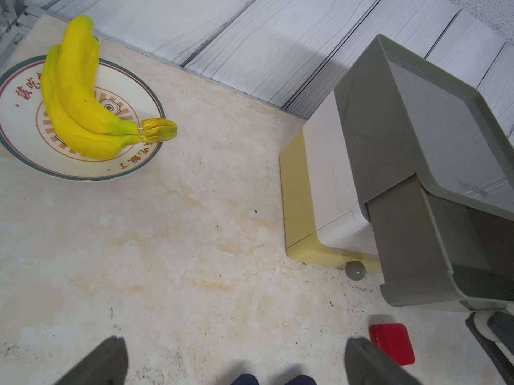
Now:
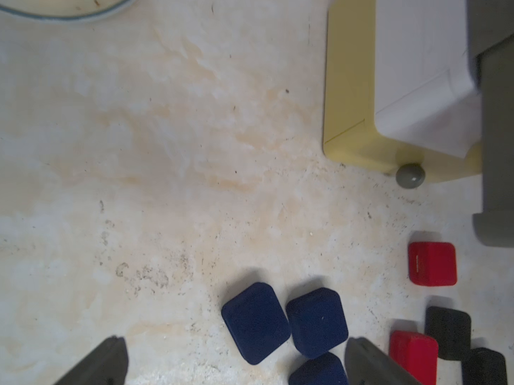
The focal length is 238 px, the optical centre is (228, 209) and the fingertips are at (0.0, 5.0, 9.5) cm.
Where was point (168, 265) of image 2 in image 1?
[164, 364]
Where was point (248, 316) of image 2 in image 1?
out of view
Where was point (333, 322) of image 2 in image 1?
out of view
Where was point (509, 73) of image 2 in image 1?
[381, 216]
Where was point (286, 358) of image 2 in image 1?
out of view
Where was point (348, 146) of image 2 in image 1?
[305, 250]
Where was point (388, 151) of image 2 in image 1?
[336, 252]
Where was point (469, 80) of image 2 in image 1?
[364, 218]
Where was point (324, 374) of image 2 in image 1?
out of view
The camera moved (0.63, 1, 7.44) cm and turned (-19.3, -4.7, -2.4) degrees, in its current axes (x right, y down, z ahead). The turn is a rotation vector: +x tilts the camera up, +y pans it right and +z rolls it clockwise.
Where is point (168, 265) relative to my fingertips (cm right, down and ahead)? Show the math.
In image 1: (164, 364)
Lens distortion: small
Corrected for the turn = (164, 364) rotated by (19.3, 4.7, 2.4) degrees = (188, 264)
Shift in x = 188 − 168 = 20 px
Pixels from centre = 188 − 228 = -40 px
Depth = (focal length × move right − pixels from centre × move ahead) ÷ shift = (238 × 0.63 − (-40) × 7.44) ÷ 20 = (149.94 − (-297.6)) ÷ 20 = 447.54 ÷ 20 = 22.4 cm
Right of the camera ≈ -5.7 cm
Down from the camera ≈ 4.9 cm
From the fingertips = (right, down, depth) − fingertips = (-5.7, 4.9, 22.4) − (0.0, 5.0, 9.5) = (-5.7, -0.1, 12.9) cm
Is that point where the fingertips would close? no
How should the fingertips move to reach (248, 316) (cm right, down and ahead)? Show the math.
In image 1: out of view, so can't triangulate
Estimated depth ≈ 22.4 cm
Right of the camera ≈ 1.9 cm
Down from the camera ≈ 9.4 cm
From the fingertips = (right, down, depth) − fingertips = (1.9, 9.4, 22.4) − (0.0, 5.0, 9.5) = (1.9, 4.4, 12.9) cm
Is that point where the fingertips would close? no
